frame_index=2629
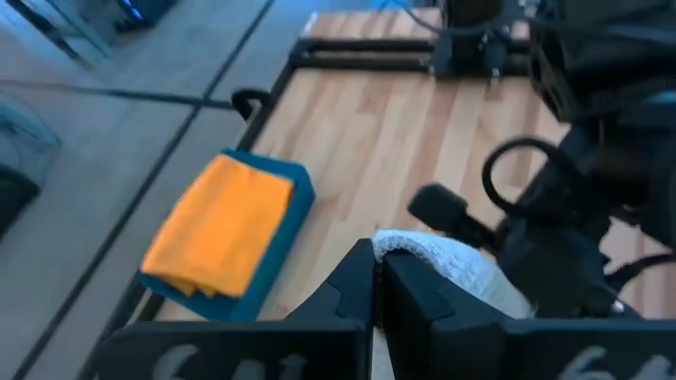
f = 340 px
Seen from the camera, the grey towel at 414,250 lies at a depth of 0.09m.
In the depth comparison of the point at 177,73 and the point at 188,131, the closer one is the point at 188,131.
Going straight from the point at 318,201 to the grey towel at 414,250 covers 0.48m.
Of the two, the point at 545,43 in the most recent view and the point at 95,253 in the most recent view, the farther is the point at 95,253 in the most recent view.
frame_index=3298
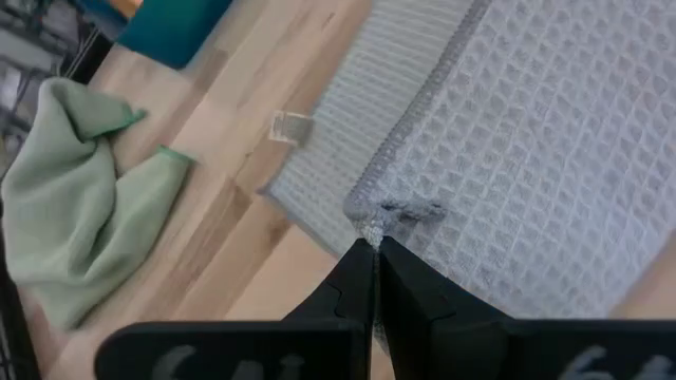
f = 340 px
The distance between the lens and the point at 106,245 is 0.31m.
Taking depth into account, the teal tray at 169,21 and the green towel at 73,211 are 0.21m apart.
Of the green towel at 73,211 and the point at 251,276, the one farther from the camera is the green towel at 73,211.
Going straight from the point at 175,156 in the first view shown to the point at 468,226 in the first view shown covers 2.11m.
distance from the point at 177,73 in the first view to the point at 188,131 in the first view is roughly 0.68m
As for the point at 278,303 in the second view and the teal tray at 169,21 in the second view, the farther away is the teal tray at 169,21 in the second view.
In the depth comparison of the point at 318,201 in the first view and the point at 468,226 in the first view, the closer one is the point at 468,226 in the first view.
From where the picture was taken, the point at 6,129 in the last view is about 2.54m away.
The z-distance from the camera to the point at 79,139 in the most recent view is 0.37m.
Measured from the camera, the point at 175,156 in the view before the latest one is 2.06m away.
